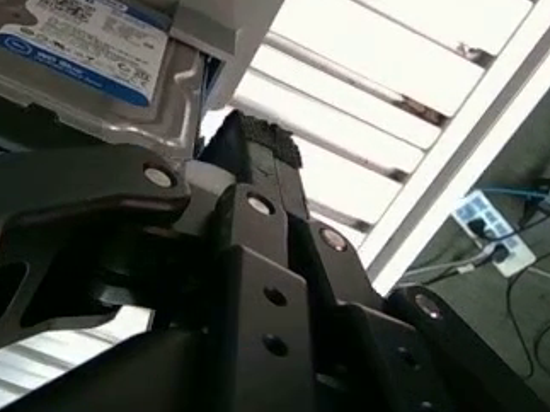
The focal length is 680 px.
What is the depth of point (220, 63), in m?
0.32
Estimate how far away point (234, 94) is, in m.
0.37
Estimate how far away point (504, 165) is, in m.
1.33
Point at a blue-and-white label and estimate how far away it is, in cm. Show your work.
Location: (84, 34)
Edge pixels: (25, 7), (160, 68)
Apparent size = sqrt((160 - 25)^2 + (68 - 7)^2) = 148 px
Actual size ≈ 5.8 cm
Distance = focal length * actual size / apparent size = 680 * 5.8 / 148 = 26.6 cm
